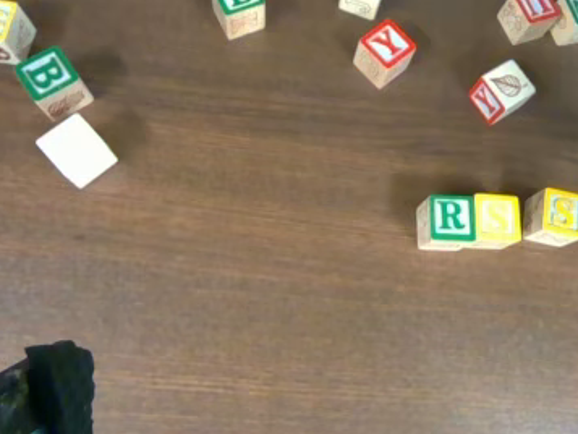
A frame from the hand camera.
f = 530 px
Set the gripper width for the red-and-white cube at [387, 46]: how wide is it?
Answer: Approx. 4.1 cm
